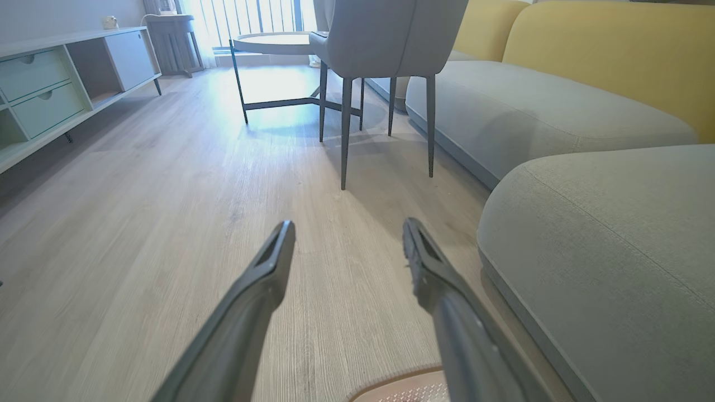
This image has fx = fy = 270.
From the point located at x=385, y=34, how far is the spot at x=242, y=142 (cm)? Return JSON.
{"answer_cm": 96}

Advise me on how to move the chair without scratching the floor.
Lift it by its seat or backrest so its thin legs clear the floor, rather than dragging it.

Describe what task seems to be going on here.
The open gripper is held low over the living room floor, perhaps about to pick up the pinkish object at the bottom edge, though the exact task isn't clear.

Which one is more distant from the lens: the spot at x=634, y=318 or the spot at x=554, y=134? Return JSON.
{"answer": "spot at x=554, y=134"}

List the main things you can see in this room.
Chair, sofa, round table, low cabinet, curtain, wooden floor

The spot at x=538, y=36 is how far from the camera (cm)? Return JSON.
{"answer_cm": 145}

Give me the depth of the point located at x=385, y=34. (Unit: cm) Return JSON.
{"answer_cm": 82}

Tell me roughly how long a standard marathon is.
A standard marathon is about 42.2 kilometres, or 26.2 miles, long.

